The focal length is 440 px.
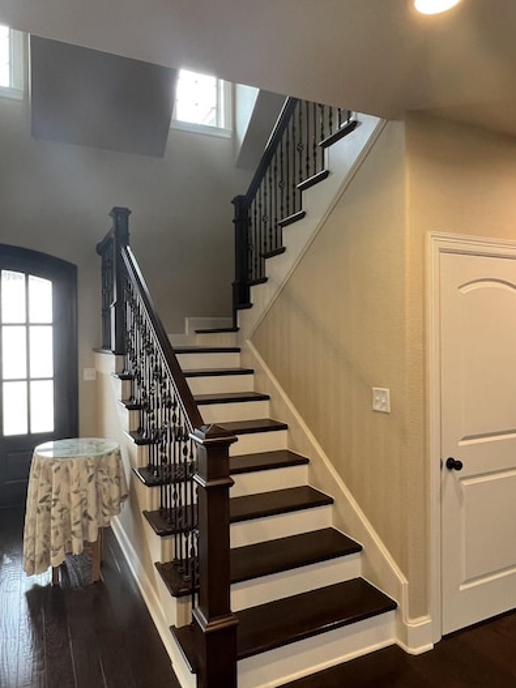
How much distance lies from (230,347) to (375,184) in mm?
1909

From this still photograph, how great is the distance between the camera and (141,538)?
270 centimetres

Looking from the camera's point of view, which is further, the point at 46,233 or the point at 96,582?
the point at 46,233

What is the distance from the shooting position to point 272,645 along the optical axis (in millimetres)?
1969

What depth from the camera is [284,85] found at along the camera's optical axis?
6.50 feet

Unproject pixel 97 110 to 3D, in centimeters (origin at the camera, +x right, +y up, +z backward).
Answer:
(-153, 220, -404)

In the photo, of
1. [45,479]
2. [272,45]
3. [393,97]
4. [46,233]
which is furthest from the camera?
[46,233]

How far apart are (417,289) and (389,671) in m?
1.83

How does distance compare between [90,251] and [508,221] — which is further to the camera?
[90,251]

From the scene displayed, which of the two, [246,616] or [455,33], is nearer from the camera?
[455,33]

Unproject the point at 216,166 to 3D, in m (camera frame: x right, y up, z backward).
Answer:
(-0.50, 2.02, -4.98)

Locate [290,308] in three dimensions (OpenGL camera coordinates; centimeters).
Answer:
(22, 26, -327)

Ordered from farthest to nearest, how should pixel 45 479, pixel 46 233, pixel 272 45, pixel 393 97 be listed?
pixel 46 233, pixel 45 479, pixel 393 97, pixel 272 45

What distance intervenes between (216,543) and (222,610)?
0.90 ft

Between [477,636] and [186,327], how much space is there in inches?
136

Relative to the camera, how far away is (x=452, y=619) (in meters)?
2.45

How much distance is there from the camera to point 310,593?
2368 mm

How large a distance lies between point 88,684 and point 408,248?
2.53 m

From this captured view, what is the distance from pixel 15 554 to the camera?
3123 mm

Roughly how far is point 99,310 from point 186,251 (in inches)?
44.5

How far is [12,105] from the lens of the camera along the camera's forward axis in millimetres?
4031

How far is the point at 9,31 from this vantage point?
4.25 meters

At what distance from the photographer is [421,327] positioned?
231cm
